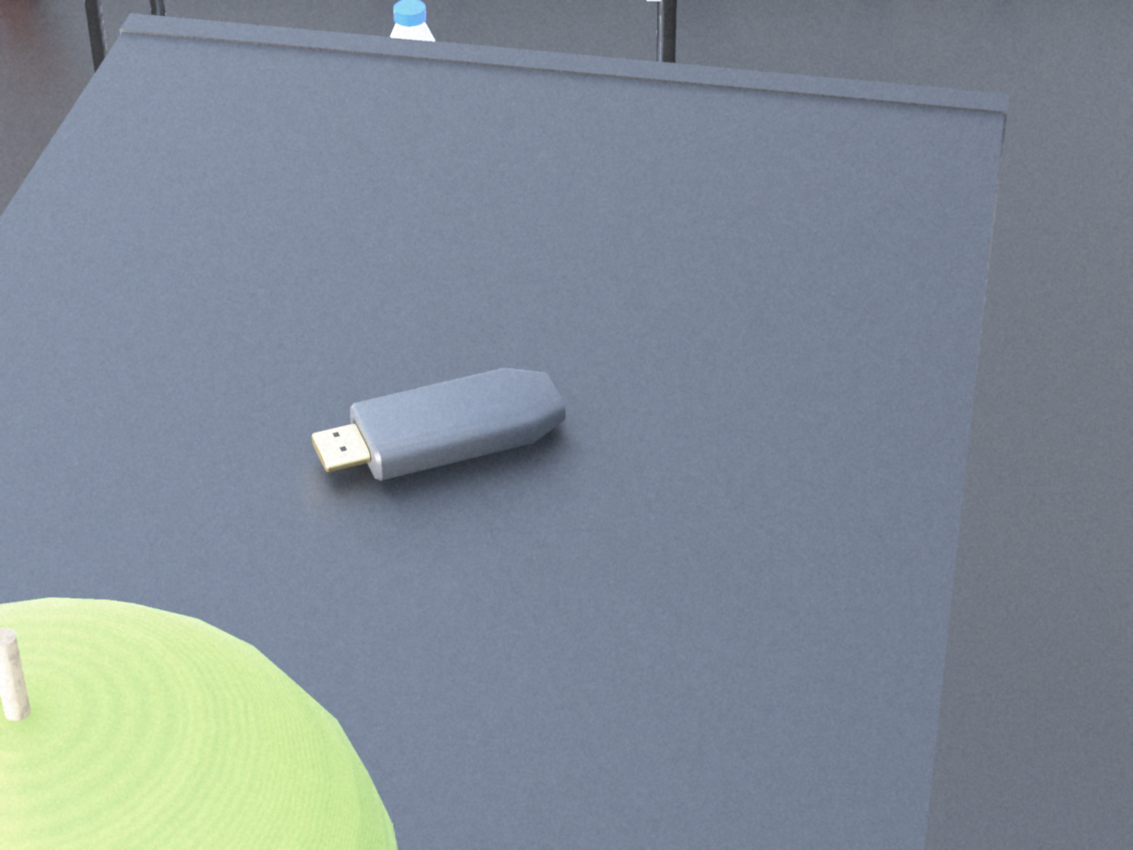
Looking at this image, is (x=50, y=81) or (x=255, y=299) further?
(x=50, y=81)

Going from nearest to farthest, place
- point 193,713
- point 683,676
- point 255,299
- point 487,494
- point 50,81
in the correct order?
1. point 193,713
2. point 683,676
3. point 487,494
4. point 255,299
5. point 50,81

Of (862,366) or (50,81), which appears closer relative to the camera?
(862,366)

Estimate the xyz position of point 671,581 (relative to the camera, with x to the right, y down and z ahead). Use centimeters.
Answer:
(1.5, 2.2, 36.0)

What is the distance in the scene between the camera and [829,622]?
0.353m

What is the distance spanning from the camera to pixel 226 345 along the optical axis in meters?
0.405

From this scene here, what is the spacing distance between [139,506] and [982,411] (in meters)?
2.234

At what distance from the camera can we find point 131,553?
36.6 centimetres

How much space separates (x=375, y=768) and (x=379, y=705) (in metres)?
0.012

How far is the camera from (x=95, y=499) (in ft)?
1.231

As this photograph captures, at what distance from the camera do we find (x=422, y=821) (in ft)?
1.064

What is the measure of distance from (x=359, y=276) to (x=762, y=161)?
77 mm

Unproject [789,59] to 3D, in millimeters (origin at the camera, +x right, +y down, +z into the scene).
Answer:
(276, -453, 3104)

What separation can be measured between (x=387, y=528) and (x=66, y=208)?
0.343 ft

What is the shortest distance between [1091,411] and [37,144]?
1270mm

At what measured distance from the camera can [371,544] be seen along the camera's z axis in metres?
0.367

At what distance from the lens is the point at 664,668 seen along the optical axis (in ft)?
1.136

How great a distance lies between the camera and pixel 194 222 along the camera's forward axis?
43.3 centimetres

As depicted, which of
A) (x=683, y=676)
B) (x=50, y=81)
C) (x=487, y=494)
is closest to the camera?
(x=683, y=676)

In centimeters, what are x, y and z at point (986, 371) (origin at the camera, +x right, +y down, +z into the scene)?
(43.6, -5.5, 260.6)

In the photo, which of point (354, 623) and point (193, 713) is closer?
point (193, 713)

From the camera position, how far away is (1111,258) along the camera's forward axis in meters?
2.764

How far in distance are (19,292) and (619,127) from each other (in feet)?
0.369
